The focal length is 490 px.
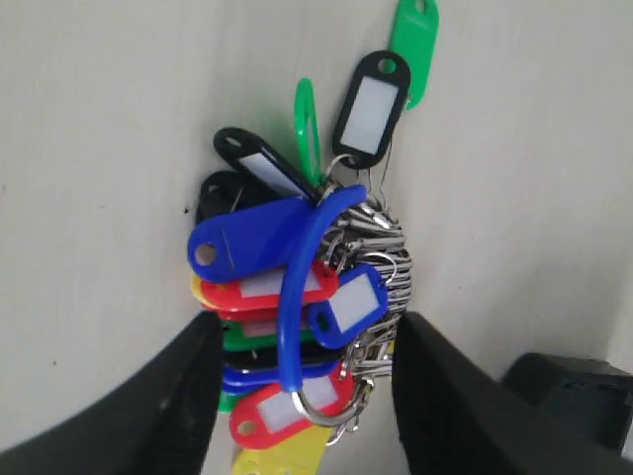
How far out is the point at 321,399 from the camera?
0.580 ft

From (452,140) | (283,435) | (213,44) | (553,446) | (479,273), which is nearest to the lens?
(553,446)

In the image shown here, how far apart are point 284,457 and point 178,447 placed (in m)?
0.120

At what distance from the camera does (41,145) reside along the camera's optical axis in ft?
0.457

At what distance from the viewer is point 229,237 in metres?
0.150

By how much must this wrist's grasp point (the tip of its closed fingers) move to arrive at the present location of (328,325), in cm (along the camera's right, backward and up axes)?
(0.5, -4.7, -0.5)

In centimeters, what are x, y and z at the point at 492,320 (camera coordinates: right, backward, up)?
(9.7, -27.0, -5.7)

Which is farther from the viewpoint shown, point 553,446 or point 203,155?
point 203,155

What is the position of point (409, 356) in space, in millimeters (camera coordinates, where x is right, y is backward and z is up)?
(20, -104, -30)

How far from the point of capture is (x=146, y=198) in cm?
15.7

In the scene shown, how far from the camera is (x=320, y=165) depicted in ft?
0.625

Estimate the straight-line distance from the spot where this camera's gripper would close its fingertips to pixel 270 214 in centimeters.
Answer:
5.0

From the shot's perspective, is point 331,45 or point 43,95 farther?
point 331,45

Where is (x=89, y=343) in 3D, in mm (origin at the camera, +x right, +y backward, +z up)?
(-72, -157, -41)

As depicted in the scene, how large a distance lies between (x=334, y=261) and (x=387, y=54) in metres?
0.084

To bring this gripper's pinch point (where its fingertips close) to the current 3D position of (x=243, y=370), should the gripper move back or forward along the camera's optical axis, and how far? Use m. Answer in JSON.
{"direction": "forward", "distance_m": 0.039}

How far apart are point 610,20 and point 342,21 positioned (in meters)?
0.193

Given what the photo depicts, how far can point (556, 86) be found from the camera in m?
0.267

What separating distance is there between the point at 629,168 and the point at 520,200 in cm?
11.4

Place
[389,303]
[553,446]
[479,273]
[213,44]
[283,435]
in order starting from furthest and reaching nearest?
[479,273] > [389,303] > [283,435] > [213,44] > [553,446]

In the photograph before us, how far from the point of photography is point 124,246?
15.6 centimetres

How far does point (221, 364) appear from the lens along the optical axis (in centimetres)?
11.0

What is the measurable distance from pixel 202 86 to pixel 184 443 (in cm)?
11.3

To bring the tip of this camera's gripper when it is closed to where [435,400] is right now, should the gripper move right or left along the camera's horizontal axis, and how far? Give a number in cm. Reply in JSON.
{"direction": "right", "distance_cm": 2.2}

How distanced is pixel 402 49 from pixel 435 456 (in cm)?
15.7

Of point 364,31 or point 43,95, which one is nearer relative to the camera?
point 43,95

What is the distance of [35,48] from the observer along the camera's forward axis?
0.441 ft
